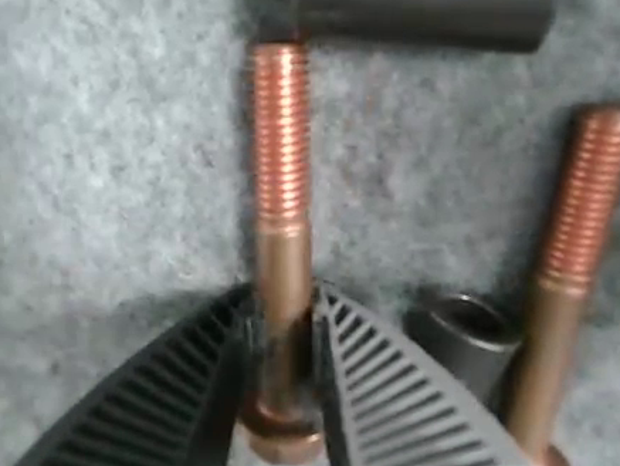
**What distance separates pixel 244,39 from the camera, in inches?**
About 4.0 in

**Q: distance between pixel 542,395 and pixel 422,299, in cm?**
About 2.8 cm

